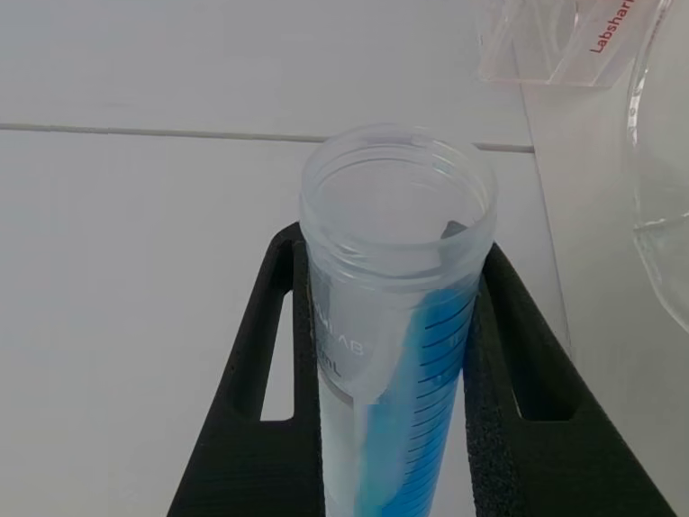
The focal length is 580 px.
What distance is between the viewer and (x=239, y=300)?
33.9cm

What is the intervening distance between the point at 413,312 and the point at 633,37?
24.9cm

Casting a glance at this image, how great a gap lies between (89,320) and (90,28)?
208 millimetres

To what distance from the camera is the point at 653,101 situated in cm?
28.7

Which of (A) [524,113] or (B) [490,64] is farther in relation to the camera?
(A) [524,113]

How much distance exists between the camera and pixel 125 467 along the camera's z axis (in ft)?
0.972

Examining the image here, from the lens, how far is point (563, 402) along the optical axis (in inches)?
3.23

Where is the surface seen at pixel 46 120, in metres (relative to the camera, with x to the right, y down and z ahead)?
(-0.189, -0.088, 0.363)

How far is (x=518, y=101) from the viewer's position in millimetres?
427

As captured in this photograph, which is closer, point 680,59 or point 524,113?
point 680,59

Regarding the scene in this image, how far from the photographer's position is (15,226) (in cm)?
33.5

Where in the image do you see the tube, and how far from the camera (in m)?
(394, 322), 0.104 m

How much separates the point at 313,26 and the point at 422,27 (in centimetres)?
8.3

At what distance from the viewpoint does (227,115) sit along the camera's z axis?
15.11 inches

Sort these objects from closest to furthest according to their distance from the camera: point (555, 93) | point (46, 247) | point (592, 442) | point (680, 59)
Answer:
point (592, 442), point (680, 59), point (46, 247), point (555, 93)

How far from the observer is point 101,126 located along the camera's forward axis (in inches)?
14.45

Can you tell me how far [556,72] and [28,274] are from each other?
0.312 metres

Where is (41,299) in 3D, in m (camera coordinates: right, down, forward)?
(-0.171, 0.023, 0.322)
